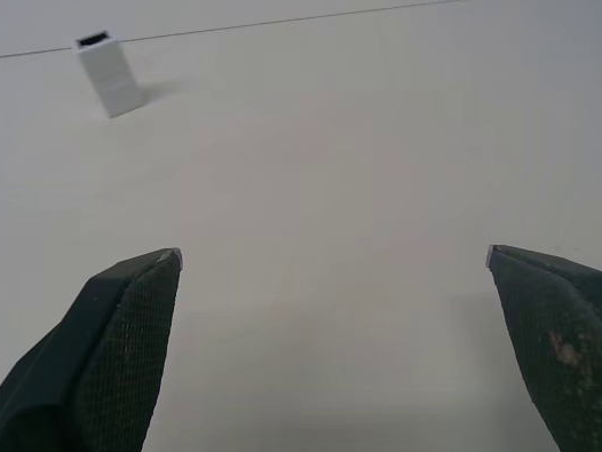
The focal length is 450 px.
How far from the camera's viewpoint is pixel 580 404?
0.224ft

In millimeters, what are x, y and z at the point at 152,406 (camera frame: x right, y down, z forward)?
(-27, 33, 82)

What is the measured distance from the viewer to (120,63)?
0.741 feet

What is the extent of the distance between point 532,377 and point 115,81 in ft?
0.737

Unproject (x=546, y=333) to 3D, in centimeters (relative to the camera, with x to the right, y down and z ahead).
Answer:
(4.2, 1.8, 7.7)

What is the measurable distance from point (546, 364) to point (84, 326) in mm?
75

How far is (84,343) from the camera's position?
0.062 metres

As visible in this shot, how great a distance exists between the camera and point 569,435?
0.234 feet

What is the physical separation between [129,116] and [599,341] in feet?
0.731

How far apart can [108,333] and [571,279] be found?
71 mm

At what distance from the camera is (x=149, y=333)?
0.080 metres

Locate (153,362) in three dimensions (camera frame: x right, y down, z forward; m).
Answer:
(-0.027, 0.025, 0.083)

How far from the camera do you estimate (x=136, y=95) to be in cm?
23.3

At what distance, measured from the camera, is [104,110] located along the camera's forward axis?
0.763 ft

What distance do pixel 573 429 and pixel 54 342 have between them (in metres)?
0.079

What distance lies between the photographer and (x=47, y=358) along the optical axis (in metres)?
0.060

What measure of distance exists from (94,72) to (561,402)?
0.768ft

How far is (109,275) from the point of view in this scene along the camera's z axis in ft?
0.255
